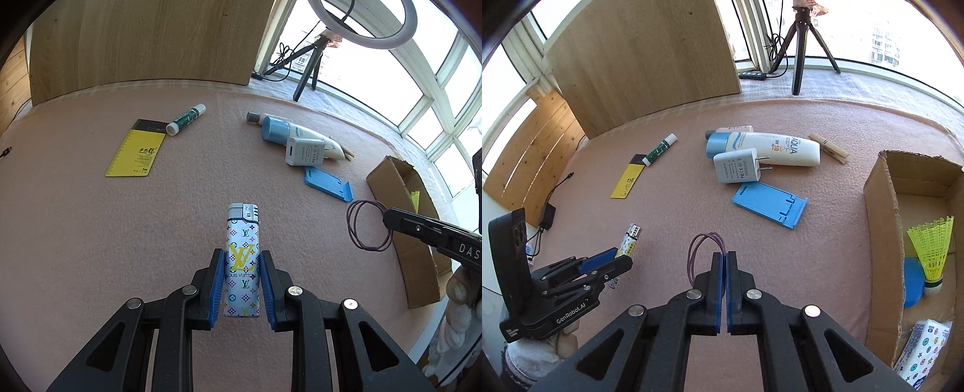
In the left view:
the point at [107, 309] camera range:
10.1 centimeters.
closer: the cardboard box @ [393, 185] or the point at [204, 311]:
The point at [204, 311].
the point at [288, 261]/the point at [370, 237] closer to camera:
The point at [288, 261].
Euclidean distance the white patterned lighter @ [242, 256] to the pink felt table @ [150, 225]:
8.6 centimeters.
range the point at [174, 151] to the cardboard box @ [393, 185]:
32.1 centimeters.
